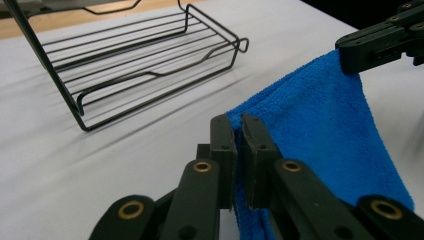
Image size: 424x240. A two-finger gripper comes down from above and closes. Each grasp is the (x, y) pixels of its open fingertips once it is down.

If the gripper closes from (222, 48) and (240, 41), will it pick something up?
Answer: Yes

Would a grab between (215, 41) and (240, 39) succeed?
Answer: Yes

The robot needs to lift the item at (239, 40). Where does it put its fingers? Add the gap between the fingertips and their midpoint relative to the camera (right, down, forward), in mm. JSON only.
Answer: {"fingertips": [[211, 37], [260, 48]], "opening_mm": 77, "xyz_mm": [38, -116, 329]}

